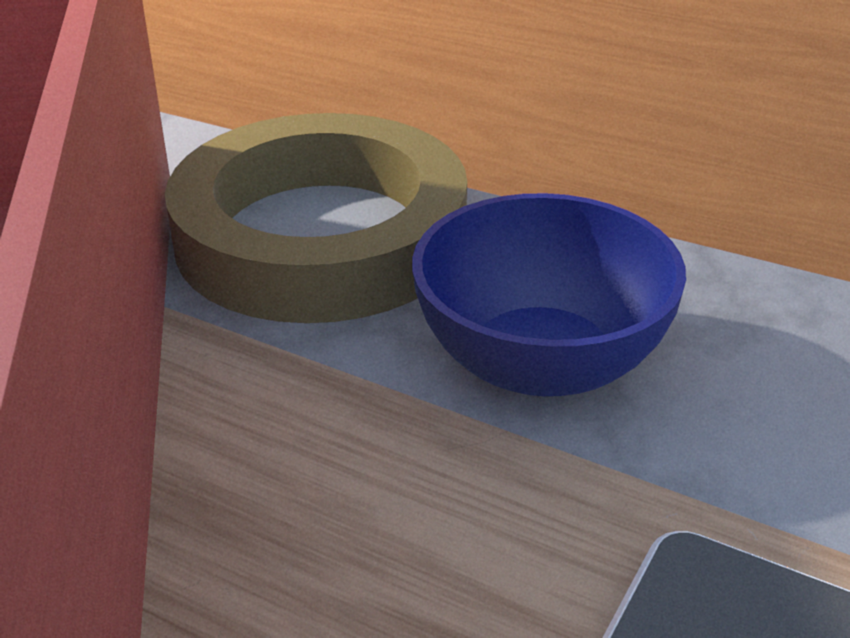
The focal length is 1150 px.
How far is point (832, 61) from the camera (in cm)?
57.7
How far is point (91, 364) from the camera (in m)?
0.255
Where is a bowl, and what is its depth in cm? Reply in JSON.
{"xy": [548, 290], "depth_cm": 39.4}
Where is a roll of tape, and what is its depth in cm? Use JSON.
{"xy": [309, 264], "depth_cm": 37.9}
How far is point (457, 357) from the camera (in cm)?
34.7
